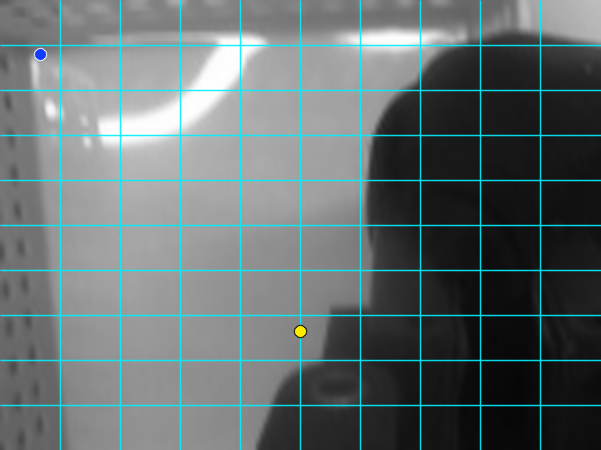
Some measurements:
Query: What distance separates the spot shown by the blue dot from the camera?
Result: Close to 33.8cm.
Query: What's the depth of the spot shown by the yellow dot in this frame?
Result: The spot shown by the yellow dot sits about 34.0cm away.
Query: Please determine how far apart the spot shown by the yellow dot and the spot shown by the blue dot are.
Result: About 16.2cm, straight-line.
